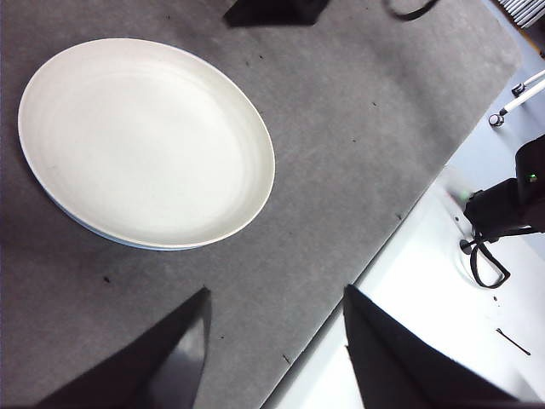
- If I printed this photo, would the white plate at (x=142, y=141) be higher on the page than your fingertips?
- Yes.
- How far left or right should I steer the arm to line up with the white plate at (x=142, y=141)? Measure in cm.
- Estimate: 12.0 centimeters to the left.
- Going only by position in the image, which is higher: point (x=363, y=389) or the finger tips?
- The finger tips are higher in the image.
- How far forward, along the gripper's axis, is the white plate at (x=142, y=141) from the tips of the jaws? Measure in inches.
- Approximately 9.2 inches.
